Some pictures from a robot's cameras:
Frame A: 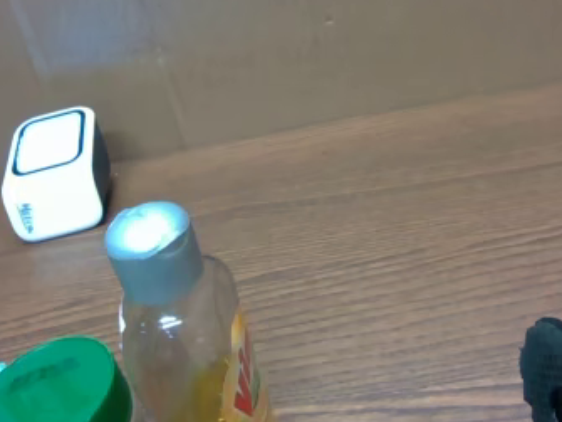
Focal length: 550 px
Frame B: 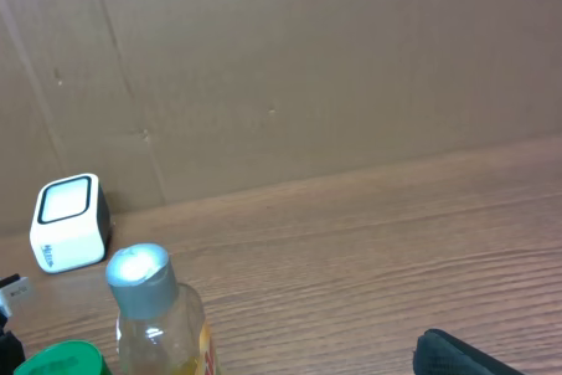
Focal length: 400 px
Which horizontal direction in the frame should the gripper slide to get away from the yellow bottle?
right
